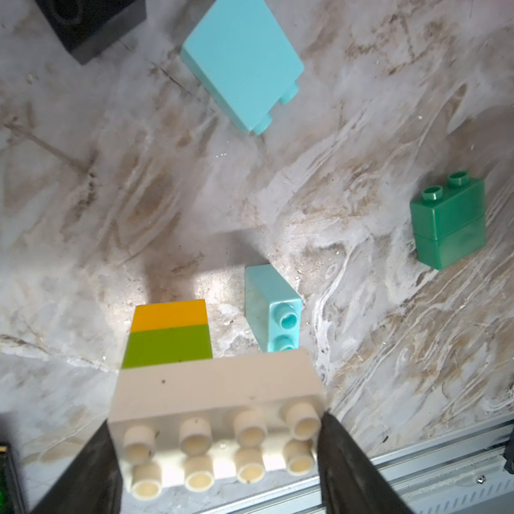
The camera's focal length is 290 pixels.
1. Cutting away the image from the top down, is the white eight-stud lego brick at (211, 401) gone before the orange brick at (170, 315)?
No.
2. Should the camera swing right or left to carry the orange brick at (170, 315) away from the centre of the view?
Right.
